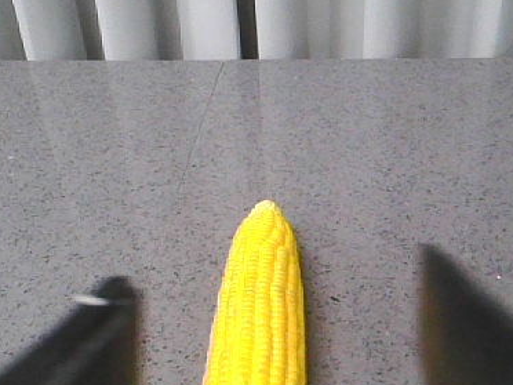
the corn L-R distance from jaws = 1.2 centimetres left.
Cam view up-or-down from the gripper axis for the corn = Down.
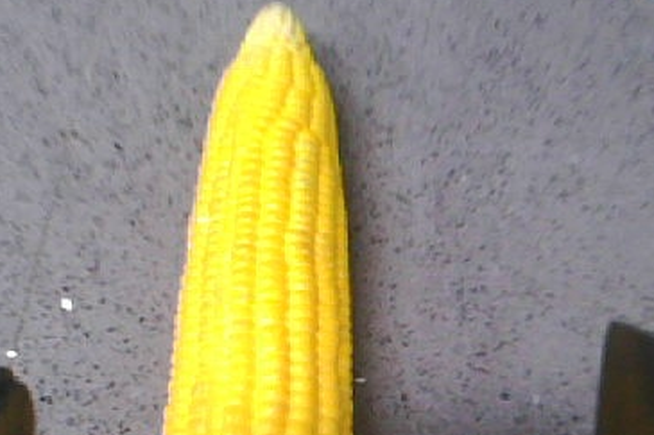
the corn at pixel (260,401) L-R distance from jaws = 1.5 centimetres left.
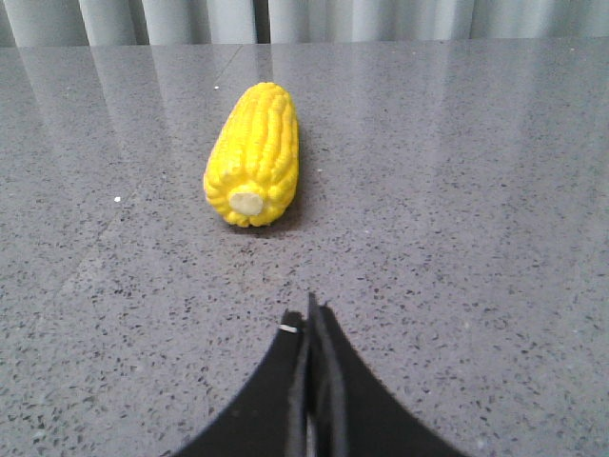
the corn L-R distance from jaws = 3.0 centimetres left.
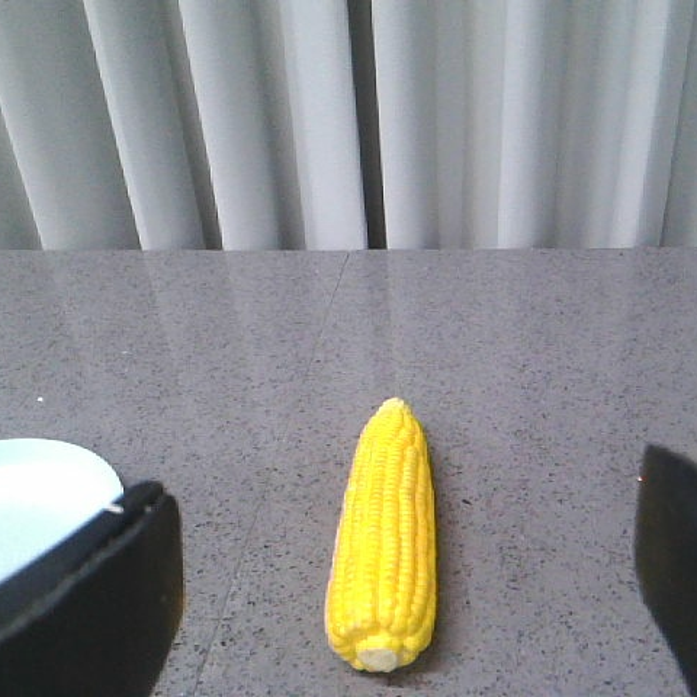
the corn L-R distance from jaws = 1.2 centimetres left.
